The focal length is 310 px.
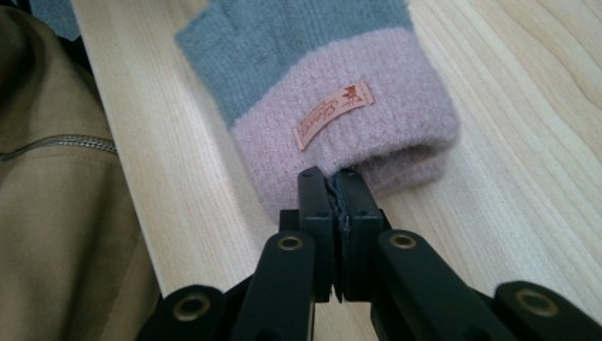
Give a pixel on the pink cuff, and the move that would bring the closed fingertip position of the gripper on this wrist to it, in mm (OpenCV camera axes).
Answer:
[369, 121], offset (13, -22, -16)

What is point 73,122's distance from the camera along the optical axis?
191mm

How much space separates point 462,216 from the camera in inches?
5.60

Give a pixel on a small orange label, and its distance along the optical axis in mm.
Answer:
(334,112), 106 mm

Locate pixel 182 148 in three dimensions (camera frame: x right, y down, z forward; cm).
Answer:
(-6.4, -1.2, 16.7)

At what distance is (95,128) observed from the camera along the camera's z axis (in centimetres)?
19.3

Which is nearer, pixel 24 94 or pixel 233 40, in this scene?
pixel 233 40

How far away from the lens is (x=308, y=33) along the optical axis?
0.130 meters

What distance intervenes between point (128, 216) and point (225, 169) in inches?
3.41

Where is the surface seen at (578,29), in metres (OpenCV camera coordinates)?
(0.139, -0.070, 0.153)

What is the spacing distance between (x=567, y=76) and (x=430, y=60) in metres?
0.064

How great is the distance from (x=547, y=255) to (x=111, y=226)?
23.5 centimetres

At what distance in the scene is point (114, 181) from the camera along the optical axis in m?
0.193

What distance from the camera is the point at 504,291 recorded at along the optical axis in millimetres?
56

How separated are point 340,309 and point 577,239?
10.9 centimetres

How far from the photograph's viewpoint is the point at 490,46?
0.157 meters

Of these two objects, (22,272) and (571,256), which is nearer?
(571,256)

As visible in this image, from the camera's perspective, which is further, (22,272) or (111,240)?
(111,240)

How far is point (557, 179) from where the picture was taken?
141 mm
